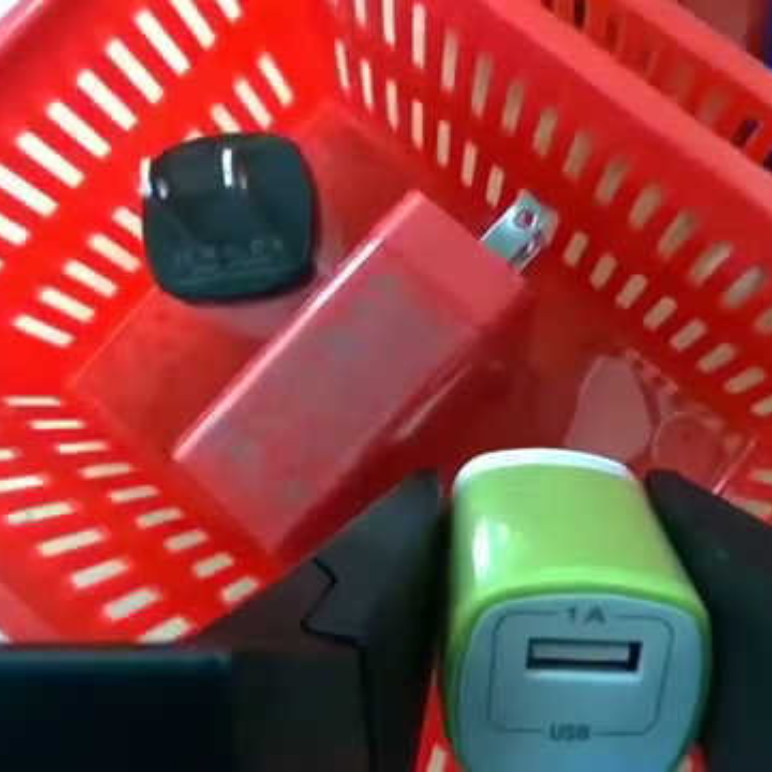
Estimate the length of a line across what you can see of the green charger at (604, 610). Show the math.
Actual span ≈ 2.7 cm
Opposite edges: (449, 610), (704, 610)
Apparent span = 704 - 449 = 255 px
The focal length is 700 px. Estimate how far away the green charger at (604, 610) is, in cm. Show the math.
Depth = focal length × actual span / apparent span = 700 × 2.7 / 255 = 7.4 cm
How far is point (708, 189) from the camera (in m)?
0.10
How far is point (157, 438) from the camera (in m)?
0.15
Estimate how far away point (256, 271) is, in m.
0.12
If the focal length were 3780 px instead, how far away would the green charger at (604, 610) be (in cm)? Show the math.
Depth = focal length × actual span / apparent span = 3780 × 2.7 / 255 = 40.0 cm
